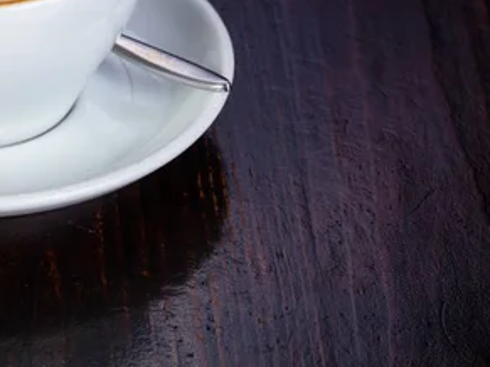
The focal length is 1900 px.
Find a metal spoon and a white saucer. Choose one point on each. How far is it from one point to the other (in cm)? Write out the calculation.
Metal spoon: at (170, 64), depth ~ 56.1 cm
White saucer: at (4, 175), depth ~ 54.6 cm
Difference in the image plane ~ 5.9 cm
Depth difference = 56.1 - 54.6 = 1.5 cm
Straight-line distance = sqrt(difference in the image plane**2 + depth difference**2) = sqrt(5.9**2 + 1.5**2) = 6.1 cm
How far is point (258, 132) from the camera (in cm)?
56.9
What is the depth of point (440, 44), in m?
0.605
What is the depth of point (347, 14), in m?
0.625
